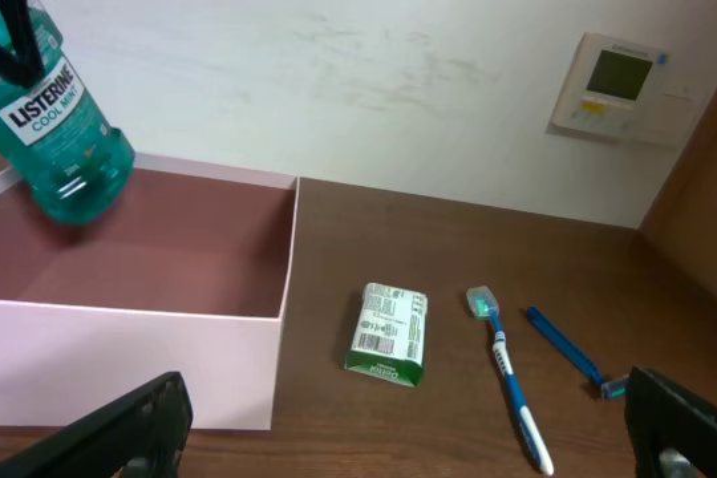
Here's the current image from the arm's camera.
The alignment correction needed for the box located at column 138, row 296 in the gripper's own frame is 21 cm to the left and 11 cm down.
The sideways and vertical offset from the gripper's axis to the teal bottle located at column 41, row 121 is 21 cm to the left and 3 cm up.
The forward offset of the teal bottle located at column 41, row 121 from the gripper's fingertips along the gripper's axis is 19 cm.
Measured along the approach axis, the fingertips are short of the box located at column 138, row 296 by 22 cm.
